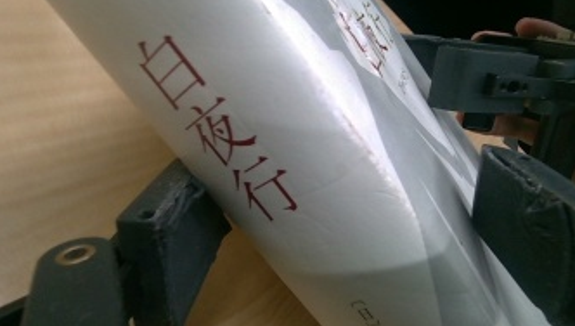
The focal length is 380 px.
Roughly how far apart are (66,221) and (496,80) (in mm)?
151

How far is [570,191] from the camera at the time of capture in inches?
2.75

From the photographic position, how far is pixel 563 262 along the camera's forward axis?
0.07m

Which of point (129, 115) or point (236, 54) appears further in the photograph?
point (129, 115)

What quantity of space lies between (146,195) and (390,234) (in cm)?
4.8

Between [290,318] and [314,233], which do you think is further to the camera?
[290,318]

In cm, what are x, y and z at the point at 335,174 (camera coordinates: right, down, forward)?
(0.9, 0.2, 7.2)

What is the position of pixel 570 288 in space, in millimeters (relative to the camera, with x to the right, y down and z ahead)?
(51, 23, 66)

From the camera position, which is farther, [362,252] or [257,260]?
[257,260]

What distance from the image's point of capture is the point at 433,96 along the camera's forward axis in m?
0.14

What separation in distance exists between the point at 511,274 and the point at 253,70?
71mm

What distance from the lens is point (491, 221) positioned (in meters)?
0.09

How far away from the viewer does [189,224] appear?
0.247 ft

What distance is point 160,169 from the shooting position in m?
0.15

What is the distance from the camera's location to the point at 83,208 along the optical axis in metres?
0.12

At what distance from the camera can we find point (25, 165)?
119 mm

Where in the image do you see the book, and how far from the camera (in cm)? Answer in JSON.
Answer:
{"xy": [271, 115], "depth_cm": 6.9}

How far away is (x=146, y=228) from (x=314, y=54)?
0.04m
